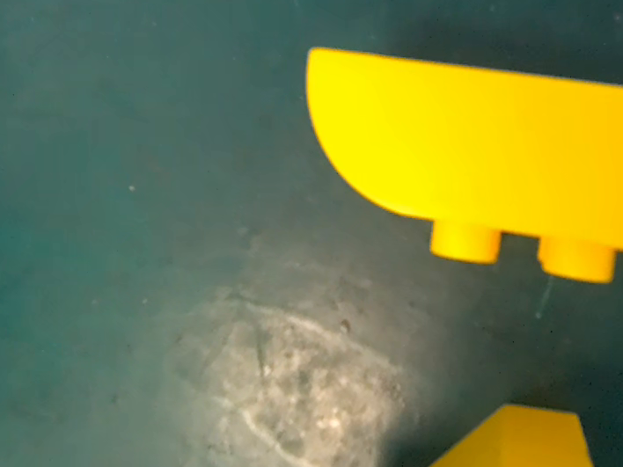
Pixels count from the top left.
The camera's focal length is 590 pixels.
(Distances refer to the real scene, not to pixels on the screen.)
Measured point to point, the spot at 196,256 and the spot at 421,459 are 5.7 cm apart.
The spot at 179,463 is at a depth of 12.7 cm.
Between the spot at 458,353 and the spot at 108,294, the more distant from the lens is the spot at 108,294.
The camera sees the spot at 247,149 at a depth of 12.1 cm.
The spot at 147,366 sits 12.9 cm from the camera.
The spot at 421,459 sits 11.0 cm from the camera.
